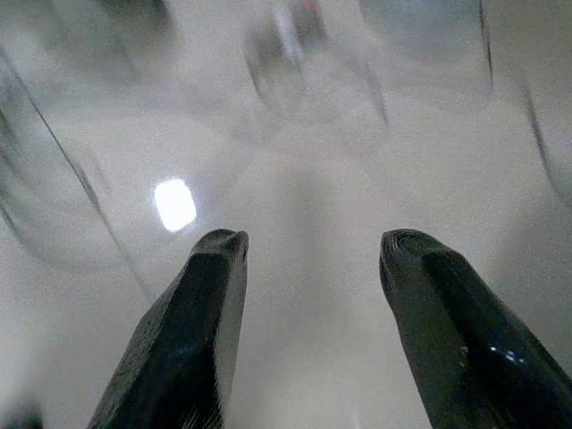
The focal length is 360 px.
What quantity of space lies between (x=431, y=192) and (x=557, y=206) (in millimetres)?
327

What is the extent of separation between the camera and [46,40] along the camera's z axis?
893mm

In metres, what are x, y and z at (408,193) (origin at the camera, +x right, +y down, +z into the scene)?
(0.285, -0.040, 0.847)

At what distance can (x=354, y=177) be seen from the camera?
0.844 meters

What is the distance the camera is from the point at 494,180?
2.925 feet

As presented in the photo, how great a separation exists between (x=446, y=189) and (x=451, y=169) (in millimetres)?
57

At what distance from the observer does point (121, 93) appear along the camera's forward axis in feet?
2.810

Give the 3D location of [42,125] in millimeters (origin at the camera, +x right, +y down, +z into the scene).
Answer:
(-540, -188, 800)

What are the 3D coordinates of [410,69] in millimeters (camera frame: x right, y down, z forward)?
(331, -377, 967)

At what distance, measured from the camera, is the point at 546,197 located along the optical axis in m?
0.895

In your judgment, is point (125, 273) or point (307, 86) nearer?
point (125, 273)

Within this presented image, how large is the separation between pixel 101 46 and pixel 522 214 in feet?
3.623

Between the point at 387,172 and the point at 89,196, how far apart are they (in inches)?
25.76

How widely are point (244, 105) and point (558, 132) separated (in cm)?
82.7

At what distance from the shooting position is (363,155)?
863mm

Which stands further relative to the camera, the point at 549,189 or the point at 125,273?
the point at 549,189

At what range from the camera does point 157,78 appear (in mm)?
881

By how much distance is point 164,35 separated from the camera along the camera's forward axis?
0.928 meters

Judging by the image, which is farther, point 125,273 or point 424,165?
point 424,165

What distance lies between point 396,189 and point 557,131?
503mm

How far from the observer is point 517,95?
0.987m
